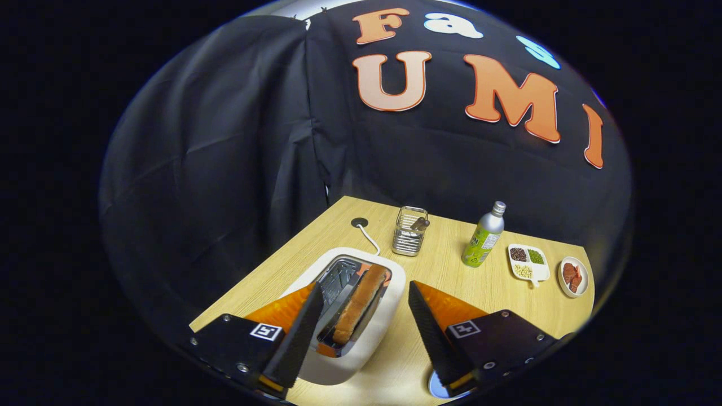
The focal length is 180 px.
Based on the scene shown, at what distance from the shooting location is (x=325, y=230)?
559mm

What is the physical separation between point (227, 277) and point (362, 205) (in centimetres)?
68.5

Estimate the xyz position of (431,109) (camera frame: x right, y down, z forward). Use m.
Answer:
(0.226, -0.404, 0.521)

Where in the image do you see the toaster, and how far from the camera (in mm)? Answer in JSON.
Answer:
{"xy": [390, 304], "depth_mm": 173}

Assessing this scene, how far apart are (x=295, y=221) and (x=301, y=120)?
57.5 cm

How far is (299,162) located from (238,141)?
1.131 ft

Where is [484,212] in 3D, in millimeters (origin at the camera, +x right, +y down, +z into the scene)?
(457, 10, 612)

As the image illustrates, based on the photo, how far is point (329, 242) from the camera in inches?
20.01

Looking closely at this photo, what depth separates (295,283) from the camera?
19.7cm

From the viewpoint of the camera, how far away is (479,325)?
6.1 centimetres

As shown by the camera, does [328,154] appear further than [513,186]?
Yes

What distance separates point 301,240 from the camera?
1.707 feet

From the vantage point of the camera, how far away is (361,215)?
637mm

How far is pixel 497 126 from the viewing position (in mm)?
422

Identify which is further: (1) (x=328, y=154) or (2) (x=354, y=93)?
(1) (x=328, y=154)

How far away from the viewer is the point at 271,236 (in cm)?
78.5

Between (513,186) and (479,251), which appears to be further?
(513,186)

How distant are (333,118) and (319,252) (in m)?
0.693
